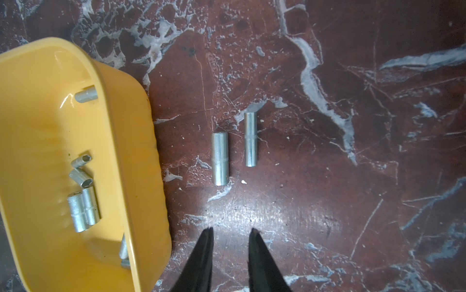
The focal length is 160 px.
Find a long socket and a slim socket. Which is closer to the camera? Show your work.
Long socket: at (89, 200), depth: about 21.3 cm
Slim socket: at (219, 137), depth: about 15.4 cm
Compare the depths: 15.4 < 21.3
Answer: slim socket
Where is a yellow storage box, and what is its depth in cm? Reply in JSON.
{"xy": [52, 128], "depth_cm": 20.6}
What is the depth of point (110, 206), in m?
0.216
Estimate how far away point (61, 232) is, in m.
0.209
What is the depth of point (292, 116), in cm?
15.0
